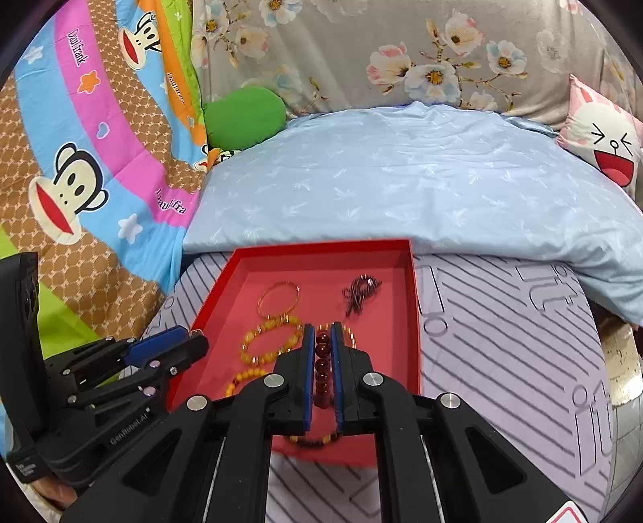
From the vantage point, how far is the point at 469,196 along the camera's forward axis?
34.3cm

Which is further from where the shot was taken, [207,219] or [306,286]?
[207,219]

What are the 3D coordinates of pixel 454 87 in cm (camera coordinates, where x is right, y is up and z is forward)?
(50.4, 70.3, 66.1)

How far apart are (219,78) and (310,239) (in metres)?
0.941

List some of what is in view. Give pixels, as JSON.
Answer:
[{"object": "dark red bead bracelet", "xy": [322, 361]}]

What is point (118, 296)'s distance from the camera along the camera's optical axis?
1.144 feet

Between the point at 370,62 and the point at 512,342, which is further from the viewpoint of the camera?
the point at 370,62

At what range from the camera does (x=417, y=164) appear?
0.449m

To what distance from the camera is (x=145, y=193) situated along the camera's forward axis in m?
0.428

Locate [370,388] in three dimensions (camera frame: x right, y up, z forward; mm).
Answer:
(15, -37, 71)

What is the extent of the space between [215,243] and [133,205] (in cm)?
22.7

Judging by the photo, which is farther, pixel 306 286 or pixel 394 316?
pixel 306 286

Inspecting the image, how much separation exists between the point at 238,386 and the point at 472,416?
24.6 cm

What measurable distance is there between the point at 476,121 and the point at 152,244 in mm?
1004

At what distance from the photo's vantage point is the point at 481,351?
0.207 meters

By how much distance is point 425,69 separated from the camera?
0.641 meters

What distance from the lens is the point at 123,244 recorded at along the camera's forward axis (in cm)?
36.6

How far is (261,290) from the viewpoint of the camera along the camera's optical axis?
34.1cm
